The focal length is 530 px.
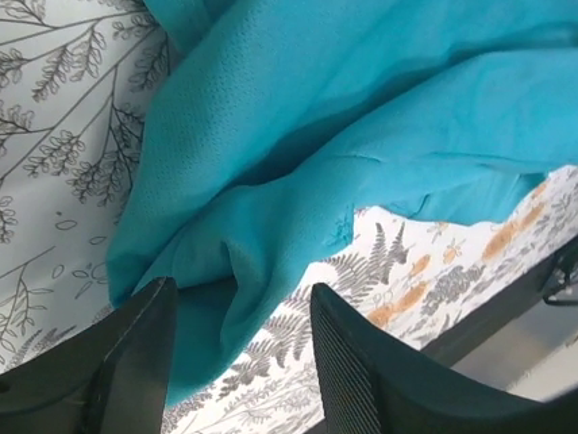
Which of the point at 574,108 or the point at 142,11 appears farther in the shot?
the point at 574,108

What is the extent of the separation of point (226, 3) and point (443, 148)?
0.14 meters

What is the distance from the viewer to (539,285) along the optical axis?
66.3cm

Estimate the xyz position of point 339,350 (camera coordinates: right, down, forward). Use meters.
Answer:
(0.009, 0.025, 0.100)

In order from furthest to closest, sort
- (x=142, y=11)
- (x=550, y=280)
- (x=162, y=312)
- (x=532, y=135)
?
(x=550, y=280)
(x=532, y=135)
(x=142, y=11)
(x=162, y=312)

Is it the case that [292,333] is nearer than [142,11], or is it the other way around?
[142,11]

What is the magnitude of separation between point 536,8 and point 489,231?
21.2 centimetres

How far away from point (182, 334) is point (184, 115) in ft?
0.23

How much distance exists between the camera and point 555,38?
11.19 inches

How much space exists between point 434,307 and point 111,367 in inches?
16.48

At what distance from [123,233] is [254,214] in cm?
4.3

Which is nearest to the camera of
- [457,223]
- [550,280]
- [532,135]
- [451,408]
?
[451,408]

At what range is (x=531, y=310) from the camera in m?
0.72

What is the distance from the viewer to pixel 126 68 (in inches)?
6.13

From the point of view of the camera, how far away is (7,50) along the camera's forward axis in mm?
131

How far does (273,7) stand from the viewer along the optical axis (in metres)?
0.14

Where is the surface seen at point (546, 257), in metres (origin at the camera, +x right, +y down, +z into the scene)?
(0.281, 0.045, 0.604)

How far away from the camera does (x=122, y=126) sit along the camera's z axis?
0.17 meters

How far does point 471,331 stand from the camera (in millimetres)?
604

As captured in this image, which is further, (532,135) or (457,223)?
(457,223)

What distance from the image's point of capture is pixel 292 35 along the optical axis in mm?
149

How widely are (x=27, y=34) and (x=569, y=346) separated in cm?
131.8

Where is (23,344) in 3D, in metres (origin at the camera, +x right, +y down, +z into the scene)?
(-0.102, 0.049, 0.195)
